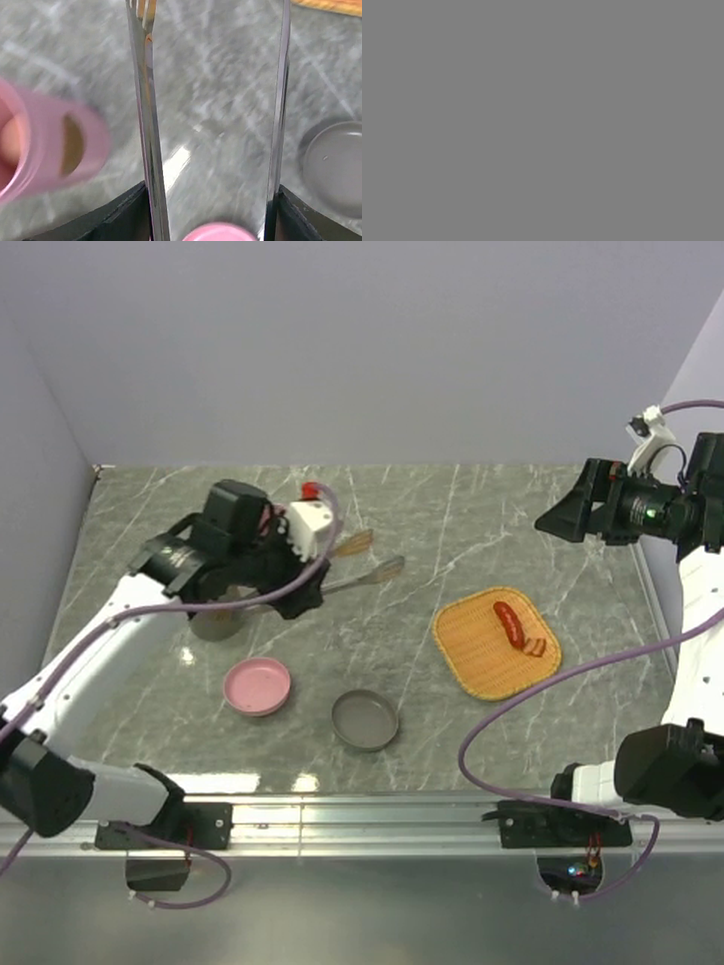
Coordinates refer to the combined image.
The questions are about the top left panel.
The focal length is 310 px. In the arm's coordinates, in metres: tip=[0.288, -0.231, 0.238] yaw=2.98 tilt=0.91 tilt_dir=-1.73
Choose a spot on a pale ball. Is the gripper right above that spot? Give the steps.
Pale ball: pixel (9, 140)
Going straight down, the gripper lands at: (222, 173)
Error right in the image ≈ -0.221 m
Error up in the image ≈ 0.032 m
Image right, in the arm's axes = (cos(yaw), sin(yaw)) = (cos(2.98), sin(2.98)) = (-0.987, 0.161)
Image up, in the arm's axes = (-sin(yaw), cos(yaw)) = (-0.161, -0.987)
Move = error right × image right + error up × image up = -0.221 × (-0.987, 0.161) + 0.032 × (-0.161, -0.987) = (0.213, -0.067) m
Goal = tip + move = (0.288, -0.231) + (0.213, -0.067) = (0.501, -0.298) m
Distance to move = √(0.213² + (-0.067)²) = 0.223 m
Lined up (within 0.02 m)? 0.223 ≥ 0.02, so no
